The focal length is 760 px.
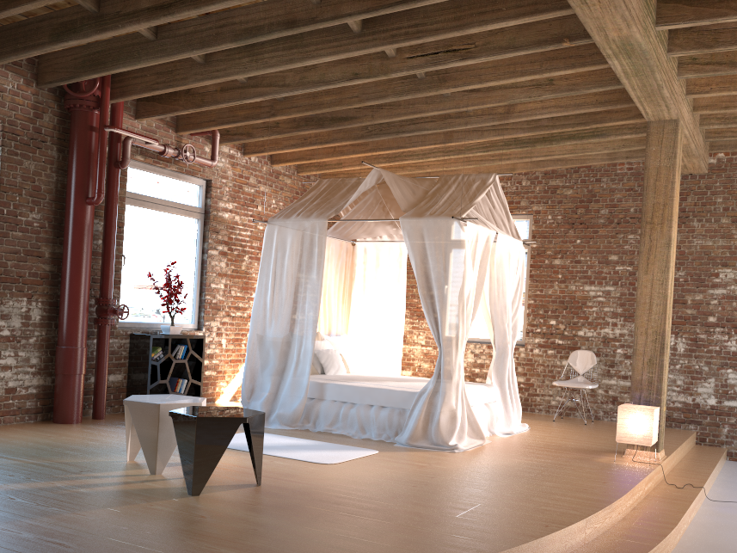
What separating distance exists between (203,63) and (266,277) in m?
2.16

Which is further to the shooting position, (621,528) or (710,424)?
(710,424)

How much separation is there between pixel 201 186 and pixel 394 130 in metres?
2.41

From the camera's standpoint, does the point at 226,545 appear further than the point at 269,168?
No

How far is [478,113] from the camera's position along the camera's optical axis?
8152mm

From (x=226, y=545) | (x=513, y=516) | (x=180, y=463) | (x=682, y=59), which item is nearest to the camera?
(x=226, y=545)

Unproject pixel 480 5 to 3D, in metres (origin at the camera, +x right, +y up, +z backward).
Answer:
(0.81, 1.98, -5.66)

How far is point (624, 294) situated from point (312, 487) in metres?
5.93

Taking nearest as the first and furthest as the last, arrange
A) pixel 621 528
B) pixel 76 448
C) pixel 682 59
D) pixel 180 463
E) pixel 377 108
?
pixel 621 528 → pixel 180 463 → pixel 76 448 → pixel 682 59 → pixel 377 108

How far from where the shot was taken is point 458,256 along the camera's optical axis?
22.7ft

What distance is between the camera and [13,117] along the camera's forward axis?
6.96m

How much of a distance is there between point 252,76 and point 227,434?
3988 millimetres

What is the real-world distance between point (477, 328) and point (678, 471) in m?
3.95

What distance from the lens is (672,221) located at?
687 centimetres

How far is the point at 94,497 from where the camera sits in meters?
4.47

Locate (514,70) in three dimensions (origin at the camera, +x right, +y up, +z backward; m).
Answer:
(1.28, 1.80, -6.74)

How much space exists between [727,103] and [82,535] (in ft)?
22.6

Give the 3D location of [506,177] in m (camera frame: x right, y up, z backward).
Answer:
(1.89, 1.36, -10.48)

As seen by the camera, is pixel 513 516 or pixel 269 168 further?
pixel 269 168

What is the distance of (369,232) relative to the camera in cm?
921

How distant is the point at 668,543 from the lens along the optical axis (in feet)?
15.9

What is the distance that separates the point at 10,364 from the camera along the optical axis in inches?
273

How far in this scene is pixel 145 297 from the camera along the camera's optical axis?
845cm
